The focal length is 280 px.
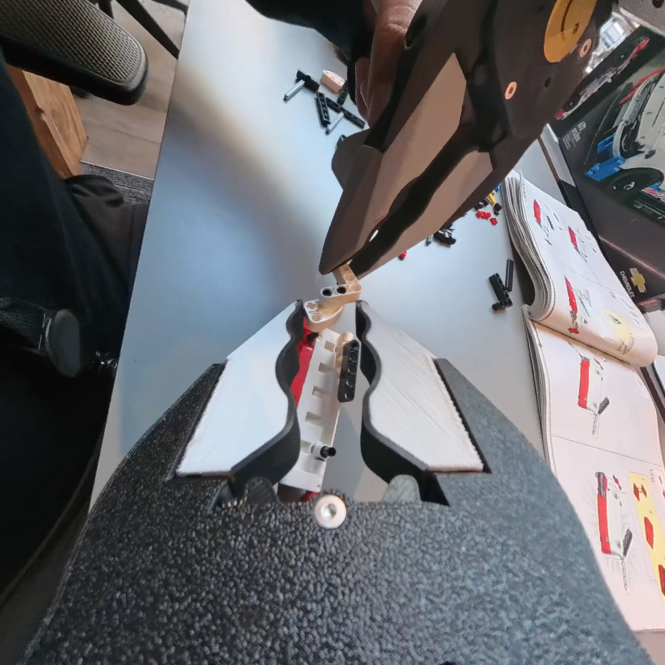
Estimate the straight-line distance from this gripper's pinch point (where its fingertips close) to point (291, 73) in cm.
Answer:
28.8

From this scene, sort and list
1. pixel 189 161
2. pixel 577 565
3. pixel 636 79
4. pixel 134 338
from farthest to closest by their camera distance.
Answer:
pixel 636 79 > pixel 189 161 > pixel 134 338 > pixel 577 565

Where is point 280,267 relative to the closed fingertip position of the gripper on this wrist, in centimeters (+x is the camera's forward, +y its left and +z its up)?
(4.9, 3.7, 3.3)

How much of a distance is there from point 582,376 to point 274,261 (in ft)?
1.087

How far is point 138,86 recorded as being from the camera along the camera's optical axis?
0.220 metres

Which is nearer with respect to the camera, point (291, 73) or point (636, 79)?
point (291, 73)

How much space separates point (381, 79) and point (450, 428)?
0.498 ft

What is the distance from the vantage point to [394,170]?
125 millimetres

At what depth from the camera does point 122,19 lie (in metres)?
1.065

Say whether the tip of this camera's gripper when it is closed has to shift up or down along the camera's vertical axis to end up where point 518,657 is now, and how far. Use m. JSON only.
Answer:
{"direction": "down", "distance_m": 0.057}

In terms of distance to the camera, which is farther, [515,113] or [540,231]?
[540,231]

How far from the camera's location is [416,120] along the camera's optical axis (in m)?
0.115

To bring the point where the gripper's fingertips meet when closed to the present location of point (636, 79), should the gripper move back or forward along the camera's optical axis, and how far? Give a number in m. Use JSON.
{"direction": "forward", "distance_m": 0.314}

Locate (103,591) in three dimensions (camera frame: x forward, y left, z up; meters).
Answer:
(0.045, 0.037, -0.042)

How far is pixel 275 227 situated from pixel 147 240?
0.084 m

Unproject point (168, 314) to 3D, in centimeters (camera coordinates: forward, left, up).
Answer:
(16.0, 9.4, 1.0)

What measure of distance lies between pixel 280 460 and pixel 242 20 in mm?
415

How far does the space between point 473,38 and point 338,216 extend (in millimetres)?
80

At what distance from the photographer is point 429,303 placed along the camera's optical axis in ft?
0.830

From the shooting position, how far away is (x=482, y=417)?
75mm

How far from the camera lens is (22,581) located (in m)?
0.128

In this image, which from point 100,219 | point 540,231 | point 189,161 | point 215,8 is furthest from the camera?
point 540,231

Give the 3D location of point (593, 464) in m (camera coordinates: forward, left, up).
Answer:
(0.263, -0.246, -0.125)

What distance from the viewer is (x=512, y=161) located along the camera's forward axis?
0.499ft

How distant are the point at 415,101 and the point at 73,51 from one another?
0.252 m

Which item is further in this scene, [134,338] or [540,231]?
[540,231]

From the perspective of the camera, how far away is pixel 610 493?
260 mm
